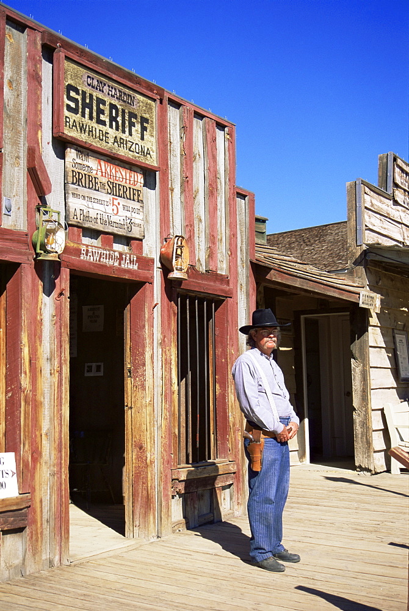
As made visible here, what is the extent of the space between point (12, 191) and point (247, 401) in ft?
7.80

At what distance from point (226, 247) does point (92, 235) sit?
2.06m

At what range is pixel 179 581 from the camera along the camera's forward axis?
4.73m

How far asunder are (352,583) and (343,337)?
8.65m

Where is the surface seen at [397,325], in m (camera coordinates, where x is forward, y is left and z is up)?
(11.32, -3.27, -0.35)

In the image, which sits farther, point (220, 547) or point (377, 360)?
point (377, 360)

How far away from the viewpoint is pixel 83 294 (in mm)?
8438

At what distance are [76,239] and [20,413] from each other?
148cm

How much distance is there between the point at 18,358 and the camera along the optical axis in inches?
191

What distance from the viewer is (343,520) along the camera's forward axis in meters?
6.95

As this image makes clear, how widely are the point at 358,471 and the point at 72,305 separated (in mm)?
5069

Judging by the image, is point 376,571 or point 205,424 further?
point 205,424

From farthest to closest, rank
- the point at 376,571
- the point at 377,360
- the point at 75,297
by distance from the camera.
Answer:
the point at 377,360
the point at 75,297
the point at 376,571

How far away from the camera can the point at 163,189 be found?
6453 millimetres

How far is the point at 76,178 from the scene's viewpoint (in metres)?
5.47

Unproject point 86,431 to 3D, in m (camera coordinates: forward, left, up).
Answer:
(8.13, 1.44, -1.53)

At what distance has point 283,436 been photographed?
17.2ft

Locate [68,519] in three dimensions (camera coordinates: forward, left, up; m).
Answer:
(5.13, 1.05, -1.64)

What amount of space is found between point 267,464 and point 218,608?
1.30 meters

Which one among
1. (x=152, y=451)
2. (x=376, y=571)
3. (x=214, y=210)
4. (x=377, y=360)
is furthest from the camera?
(x=377, y=360)

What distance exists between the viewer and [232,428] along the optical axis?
23.5ft

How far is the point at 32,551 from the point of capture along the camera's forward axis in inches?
190

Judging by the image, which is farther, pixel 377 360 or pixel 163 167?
pixel 377 360
